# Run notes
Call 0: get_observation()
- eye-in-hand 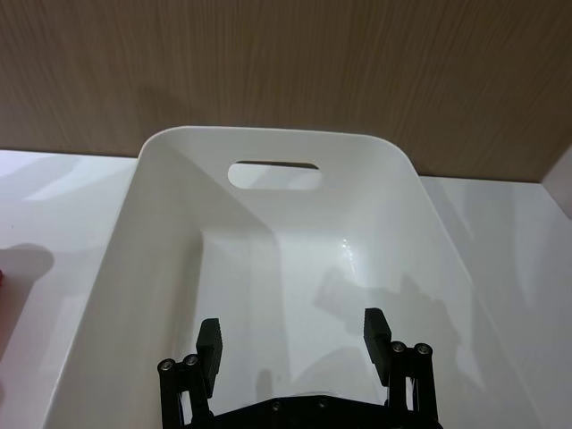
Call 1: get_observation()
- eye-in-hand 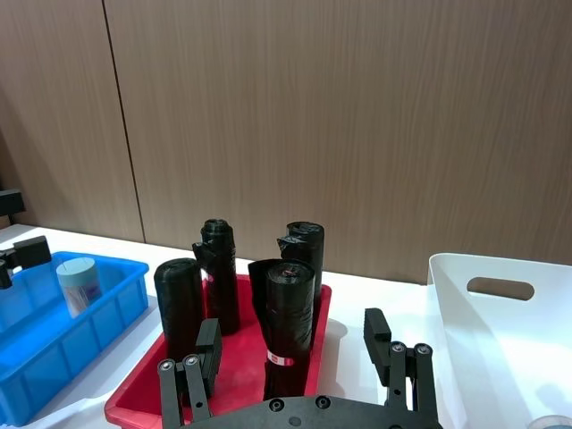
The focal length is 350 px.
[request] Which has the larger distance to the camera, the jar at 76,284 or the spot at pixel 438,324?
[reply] jar at 76,284
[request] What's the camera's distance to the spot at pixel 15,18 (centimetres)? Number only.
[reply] 65.9
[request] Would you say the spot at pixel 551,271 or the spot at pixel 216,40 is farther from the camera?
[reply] spot at pixel 216,40
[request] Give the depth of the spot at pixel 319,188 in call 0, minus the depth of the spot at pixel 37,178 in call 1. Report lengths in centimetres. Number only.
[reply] -48.4
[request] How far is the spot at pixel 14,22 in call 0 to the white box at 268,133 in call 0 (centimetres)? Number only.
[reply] 25.5
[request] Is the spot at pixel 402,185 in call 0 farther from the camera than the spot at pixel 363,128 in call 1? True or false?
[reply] False.
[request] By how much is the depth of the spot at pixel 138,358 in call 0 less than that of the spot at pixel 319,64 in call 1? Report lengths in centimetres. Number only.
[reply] 31.8
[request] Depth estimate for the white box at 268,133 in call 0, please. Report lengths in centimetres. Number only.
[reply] 27.0
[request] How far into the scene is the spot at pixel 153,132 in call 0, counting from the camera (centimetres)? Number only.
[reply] 39.7
